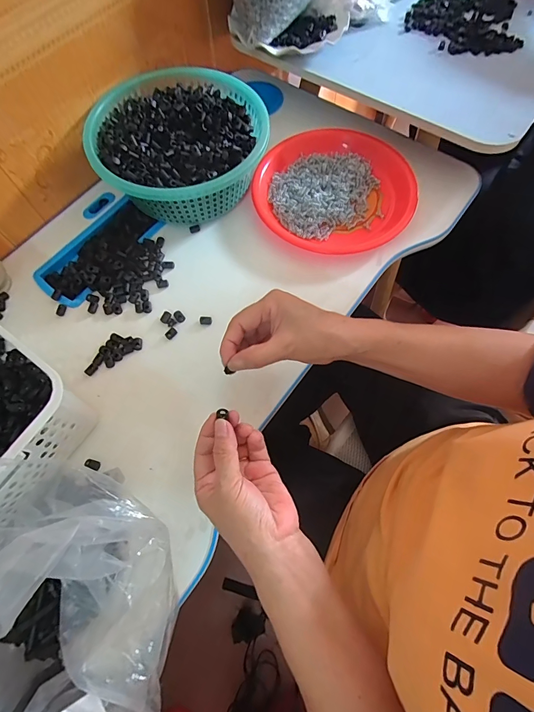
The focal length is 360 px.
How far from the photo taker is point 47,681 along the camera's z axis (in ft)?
1.06

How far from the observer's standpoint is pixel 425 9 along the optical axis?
637 millimetres

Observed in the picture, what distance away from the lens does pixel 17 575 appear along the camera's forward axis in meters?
0.23

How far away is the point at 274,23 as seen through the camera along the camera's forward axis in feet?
1.78

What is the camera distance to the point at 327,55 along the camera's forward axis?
0.55m

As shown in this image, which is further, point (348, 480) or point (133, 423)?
point (348, 480)

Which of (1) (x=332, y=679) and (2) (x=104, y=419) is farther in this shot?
(2) (x=104, y=419)

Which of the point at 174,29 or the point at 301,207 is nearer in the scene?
the point at 301,207

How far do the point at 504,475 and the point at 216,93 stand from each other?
60.8cm

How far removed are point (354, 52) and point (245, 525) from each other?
2.278 ft

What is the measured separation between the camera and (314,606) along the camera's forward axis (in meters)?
0.28

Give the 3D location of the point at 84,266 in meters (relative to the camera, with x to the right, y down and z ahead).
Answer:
(-0.251, -0.123, 0.499)

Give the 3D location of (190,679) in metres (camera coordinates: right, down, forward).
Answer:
(-0.185, 0.783, 0.877)

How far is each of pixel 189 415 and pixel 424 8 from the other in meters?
0.81

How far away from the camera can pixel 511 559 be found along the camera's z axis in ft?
0.65

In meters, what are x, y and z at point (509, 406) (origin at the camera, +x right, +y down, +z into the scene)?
(0.249, 0.051, 0.372)

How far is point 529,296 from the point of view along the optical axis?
0.80 metres

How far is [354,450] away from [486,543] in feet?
1.20

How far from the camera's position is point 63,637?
328 millimetres

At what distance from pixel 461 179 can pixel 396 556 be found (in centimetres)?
55.1

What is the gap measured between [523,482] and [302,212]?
0.41m

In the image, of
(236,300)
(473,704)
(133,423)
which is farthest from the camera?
(236,300)

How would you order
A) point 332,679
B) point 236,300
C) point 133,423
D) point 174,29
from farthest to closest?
point 174,29, point 236,300, point 133,423, point 332,679
